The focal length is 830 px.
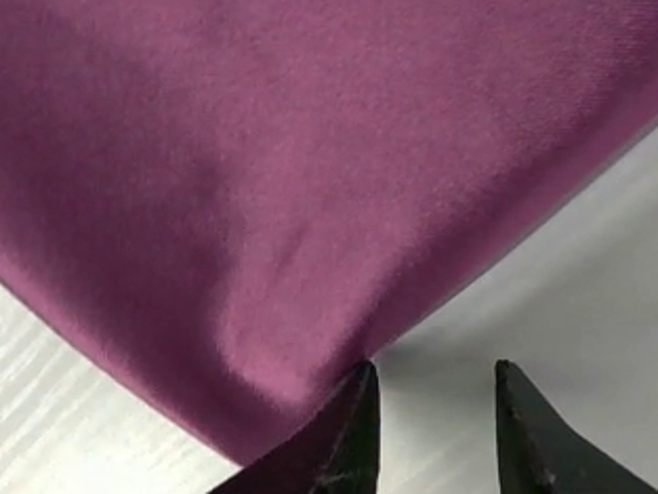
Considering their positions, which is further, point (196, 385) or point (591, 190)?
point (196, 385)

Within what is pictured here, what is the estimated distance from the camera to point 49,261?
0.505 feet

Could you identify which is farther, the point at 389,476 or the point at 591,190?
the point at 389,476

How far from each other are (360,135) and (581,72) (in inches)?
1.45

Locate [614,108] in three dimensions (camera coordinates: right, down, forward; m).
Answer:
(0.045, -0.022, 0.125)

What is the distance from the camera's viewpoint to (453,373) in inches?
5.94

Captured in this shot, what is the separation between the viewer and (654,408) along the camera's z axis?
14.4cm

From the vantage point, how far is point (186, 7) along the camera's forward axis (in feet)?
0.446

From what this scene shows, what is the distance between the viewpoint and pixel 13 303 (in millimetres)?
171

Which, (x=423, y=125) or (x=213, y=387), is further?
(x=213, y=387)

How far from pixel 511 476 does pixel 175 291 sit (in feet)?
0.229

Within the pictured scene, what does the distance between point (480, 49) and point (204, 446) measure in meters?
0.098

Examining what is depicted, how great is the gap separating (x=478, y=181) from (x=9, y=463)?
120mm

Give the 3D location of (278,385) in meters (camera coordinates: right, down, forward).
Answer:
(-0.009, 0.026, 0.156)

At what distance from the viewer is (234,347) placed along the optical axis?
155 mm

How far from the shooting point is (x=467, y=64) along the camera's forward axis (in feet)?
0.416

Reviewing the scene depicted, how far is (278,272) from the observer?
0.148m

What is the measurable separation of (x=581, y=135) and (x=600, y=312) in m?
0.033

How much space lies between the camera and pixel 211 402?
0.523ft

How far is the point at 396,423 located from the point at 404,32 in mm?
74

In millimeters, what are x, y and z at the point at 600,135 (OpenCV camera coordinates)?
(43, -18, 127)
